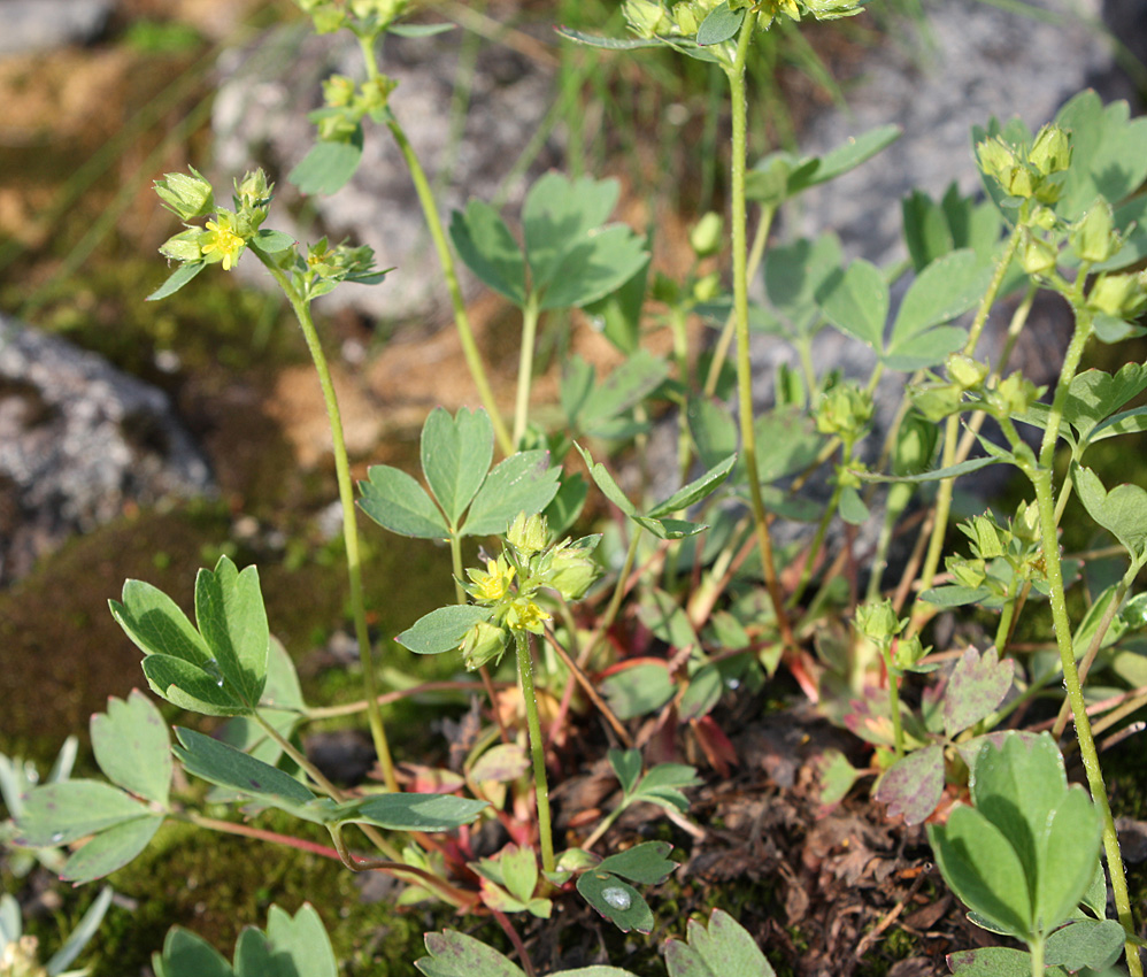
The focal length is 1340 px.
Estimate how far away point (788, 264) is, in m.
0.264
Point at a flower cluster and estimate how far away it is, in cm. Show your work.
Position in the image: (524, 585)
Edge pixels: (462, 660), (595, 535)
Apparent span = √((595 − 462)² + (660 − 535)²) = 183 px
Real span ≈ 2.6 cm
Distance = focal length × real span ÷ apparent span = 1340 × 2.6 ÷ 183 = 19.0 cm
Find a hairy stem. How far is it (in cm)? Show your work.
Position in the image: (346, 516)
Edge pixels: (272, 259), (397, 787)
Apparent span = √((397 − 272)² + (787 − 259)²) = 543 px
Real span ≈ 8.8 cm
Distance = focal length × real span ÷ apparent span = 1340 × 8.8 ÷ 543 = 21.7 cm
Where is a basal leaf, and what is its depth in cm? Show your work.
Position in the image: (408, 812)
Edge pixels: (330, 812), (489, 806)
Apparent span = √((489 − 330)² + (812 − 806)²) = 159 px
Real span ≈ 2.2 cm
Distance = focal length × real span ÷ apparent span = 1340 × 2.2 ÷ 159 = 18.5 cm
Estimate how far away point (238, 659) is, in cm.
20.3
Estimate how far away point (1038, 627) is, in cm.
27.8
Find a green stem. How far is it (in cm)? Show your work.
Position in the image: (744, 318)
Edge pixels: (748, 15), (785, 645)
Apparent span = √((785 − 748)² + (645 − 15)²) = 631 px
Real span ≈ 9.8 cm
Distance = focal length × real span ÷ apparent span = 1340 × 9.8 ÷ 631 = 20.8 cm
